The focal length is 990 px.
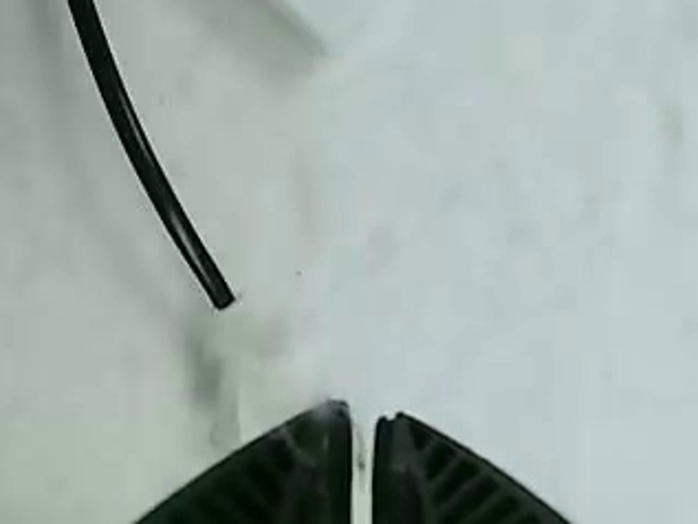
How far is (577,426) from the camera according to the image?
258 millimetres

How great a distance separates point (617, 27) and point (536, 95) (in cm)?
2.5

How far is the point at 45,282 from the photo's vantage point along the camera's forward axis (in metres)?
0.26

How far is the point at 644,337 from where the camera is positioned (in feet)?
0.83

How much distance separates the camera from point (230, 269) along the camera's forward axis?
25.4 cm

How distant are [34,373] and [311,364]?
2.77 inches

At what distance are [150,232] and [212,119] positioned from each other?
3.2cm

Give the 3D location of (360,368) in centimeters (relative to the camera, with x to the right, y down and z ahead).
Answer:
(0.3, 2.8, 25.7)

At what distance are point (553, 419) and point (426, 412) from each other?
0.111ft

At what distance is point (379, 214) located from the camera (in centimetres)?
25.1

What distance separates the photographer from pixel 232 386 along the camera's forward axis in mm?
259

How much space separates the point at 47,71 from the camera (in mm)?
248

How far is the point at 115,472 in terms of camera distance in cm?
26.2

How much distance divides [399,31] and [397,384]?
0.09 meters

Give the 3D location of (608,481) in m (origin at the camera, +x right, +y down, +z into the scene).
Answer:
(0.070, 0.059, 0.260)

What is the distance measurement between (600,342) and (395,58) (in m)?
0.09

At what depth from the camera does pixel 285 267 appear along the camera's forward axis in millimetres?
254

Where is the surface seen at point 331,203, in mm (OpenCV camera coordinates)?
(-4, -15, 251)
